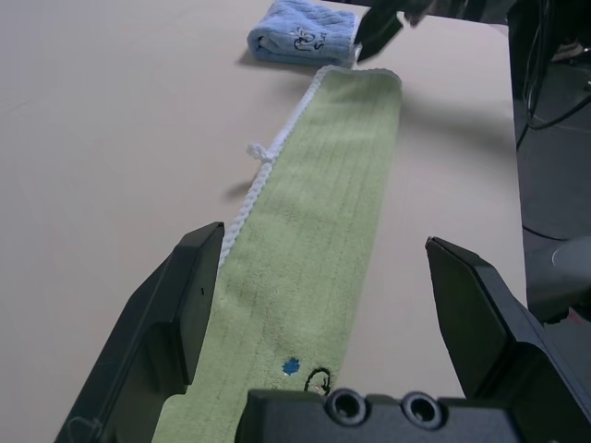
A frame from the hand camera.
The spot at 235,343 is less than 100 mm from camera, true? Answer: no
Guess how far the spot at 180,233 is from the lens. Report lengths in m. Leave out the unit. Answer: 0.299
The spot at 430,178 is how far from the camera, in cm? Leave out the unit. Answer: 35.7
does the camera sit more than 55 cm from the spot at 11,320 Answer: no
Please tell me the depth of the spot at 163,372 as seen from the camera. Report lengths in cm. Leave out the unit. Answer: 8.5
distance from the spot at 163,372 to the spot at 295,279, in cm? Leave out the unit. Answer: 18.5
